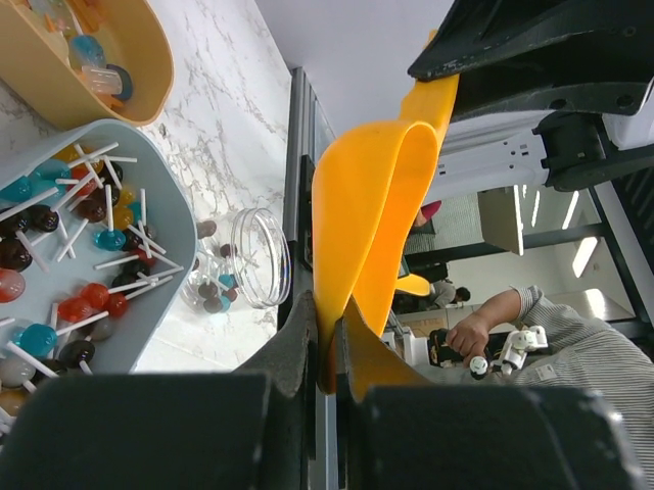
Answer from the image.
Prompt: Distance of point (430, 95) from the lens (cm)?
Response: 20.8 centimeters

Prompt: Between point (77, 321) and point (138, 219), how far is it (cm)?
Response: 7.6 centimeters

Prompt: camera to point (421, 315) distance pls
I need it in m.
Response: 4.150 meters

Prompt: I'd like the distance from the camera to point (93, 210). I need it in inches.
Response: 8.8 inches

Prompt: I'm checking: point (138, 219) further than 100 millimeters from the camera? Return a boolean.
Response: True

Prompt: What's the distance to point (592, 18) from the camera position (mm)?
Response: 194 millimeters

